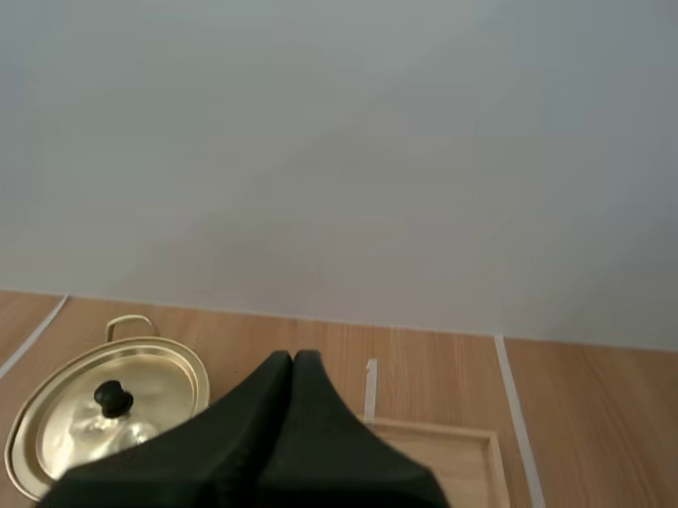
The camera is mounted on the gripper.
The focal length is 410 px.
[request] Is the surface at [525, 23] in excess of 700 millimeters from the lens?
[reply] no
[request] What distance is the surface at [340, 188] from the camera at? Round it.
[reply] About 42 centimeters.
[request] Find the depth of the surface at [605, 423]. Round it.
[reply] About 41 centimeters from the camera.
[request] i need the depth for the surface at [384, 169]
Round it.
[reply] Maybe 41 centimeters.
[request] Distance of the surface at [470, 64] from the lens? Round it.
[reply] Roughly 33 centimeters.
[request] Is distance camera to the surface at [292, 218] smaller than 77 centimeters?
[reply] yes
